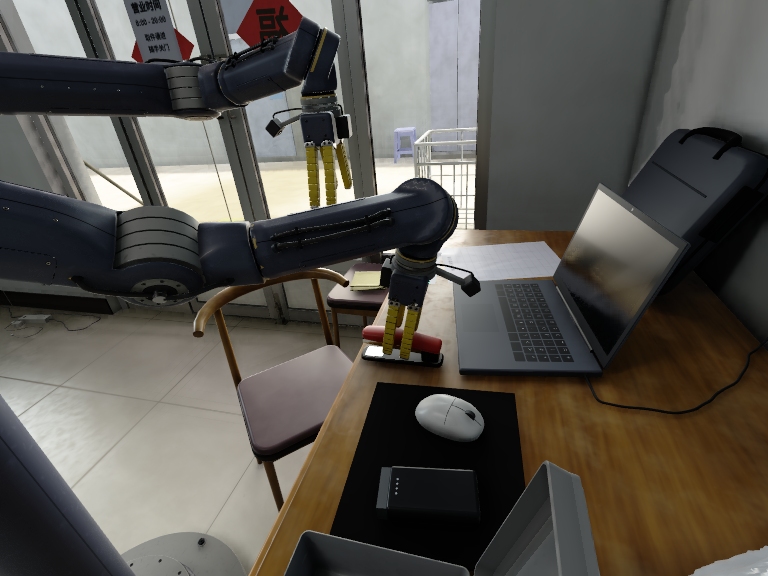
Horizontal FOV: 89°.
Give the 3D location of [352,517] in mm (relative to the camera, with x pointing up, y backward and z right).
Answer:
(-268, -455, -37)

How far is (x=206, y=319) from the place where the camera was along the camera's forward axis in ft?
3.423

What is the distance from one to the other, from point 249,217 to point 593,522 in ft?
6.267

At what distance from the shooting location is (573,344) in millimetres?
678

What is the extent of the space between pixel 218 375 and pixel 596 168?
6.087 ft

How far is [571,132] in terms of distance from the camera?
1.373 m

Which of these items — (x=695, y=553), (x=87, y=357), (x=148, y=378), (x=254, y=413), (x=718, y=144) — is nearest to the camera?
(x=695, y=553)

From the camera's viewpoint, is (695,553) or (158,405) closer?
(695,553)

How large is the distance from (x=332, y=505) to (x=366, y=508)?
1.69 inches

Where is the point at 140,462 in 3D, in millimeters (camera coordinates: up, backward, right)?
(-663, -1479, -925)

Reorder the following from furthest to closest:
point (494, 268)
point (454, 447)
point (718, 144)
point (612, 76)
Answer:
point (612, 76)
point (494, 268)
point (718, 144)
point (454, 447)

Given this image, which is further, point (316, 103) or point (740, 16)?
point (740, 16)

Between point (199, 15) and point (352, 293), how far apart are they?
4.214ft

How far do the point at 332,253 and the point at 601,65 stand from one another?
1.273m

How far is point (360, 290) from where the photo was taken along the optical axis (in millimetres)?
1617

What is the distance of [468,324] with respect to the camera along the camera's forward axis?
0.757 metres

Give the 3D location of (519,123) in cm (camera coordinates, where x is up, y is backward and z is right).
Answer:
(59.2, -140.1, 48.8)

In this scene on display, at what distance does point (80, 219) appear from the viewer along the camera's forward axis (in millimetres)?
400

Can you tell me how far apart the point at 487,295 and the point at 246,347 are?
5.208 ft

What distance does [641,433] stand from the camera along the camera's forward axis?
20.70 inches

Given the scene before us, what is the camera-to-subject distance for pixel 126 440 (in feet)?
5.182

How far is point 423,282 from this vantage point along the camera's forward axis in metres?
0.561

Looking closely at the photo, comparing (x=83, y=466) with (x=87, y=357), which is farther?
(x=87, y=357)
